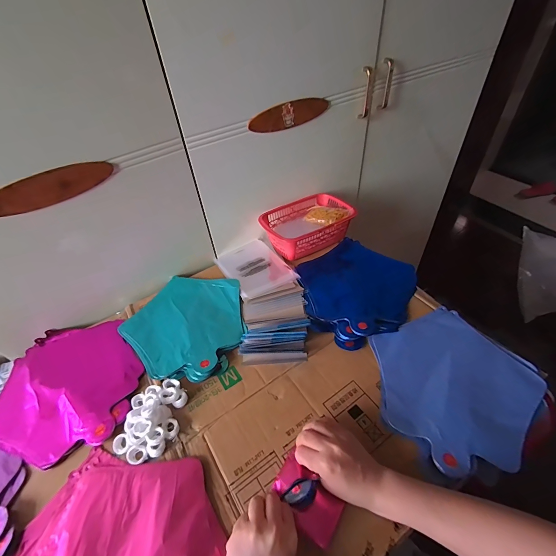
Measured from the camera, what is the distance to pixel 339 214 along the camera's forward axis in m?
0.726

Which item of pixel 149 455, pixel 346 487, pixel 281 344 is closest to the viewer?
pixel 346 487

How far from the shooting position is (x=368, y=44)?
0.638m

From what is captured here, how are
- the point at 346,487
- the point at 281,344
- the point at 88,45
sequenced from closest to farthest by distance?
the point at 346,487 → the point at 281,344 → the point at 88,45

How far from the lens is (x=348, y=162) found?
32.15 inches

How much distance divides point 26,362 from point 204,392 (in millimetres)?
366

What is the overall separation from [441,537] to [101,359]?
0.559 m

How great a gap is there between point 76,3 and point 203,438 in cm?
80.5

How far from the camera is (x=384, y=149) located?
118.8 centimetres

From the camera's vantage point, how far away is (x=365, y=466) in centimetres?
37.1

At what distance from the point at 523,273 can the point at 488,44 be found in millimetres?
1153

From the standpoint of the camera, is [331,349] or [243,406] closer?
[243,406]

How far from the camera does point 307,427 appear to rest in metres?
0.396

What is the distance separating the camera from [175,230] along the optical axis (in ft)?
2.271

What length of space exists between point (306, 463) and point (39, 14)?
0.863 m

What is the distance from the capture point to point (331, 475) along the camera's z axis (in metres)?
0.358

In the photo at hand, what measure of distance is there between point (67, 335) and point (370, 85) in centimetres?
86.9

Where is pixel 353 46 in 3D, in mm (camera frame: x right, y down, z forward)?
(163, -503, 651)

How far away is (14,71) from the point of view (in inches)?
20.82

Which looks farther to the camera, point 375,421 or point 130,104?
point 130,104

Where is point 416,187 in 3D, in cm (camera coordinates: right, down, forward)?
(57.0, -37.3, 124.8)

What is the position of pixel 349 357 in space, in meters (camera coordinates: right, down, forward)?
(0.123, 0.136, 0.520)

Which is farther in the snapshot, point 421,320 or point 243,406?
point 421,320
